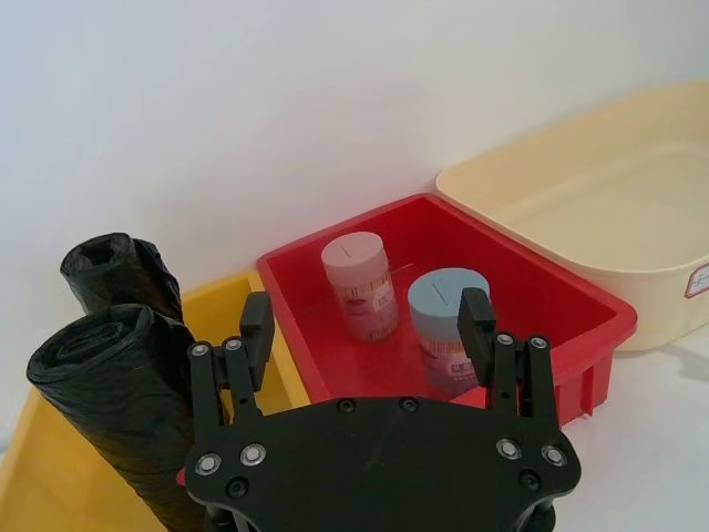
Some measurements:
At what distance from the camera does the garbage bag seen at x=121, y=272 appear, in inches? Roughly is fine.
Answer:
about 9 in
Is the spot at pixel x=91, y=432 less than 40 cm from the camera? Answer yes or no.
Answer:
yes
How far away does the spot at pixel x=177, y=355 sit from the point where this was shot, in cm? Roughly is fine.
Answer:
about 19 cm
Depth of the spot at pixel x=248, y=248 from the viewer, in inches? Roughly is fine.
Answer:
about 16 in
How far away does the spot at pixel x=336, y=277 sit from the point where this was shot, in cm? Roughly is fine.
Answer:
about 35 cm
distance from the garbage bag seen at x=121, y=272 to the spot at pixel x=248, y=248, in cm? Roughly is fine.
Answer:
about 17 cm
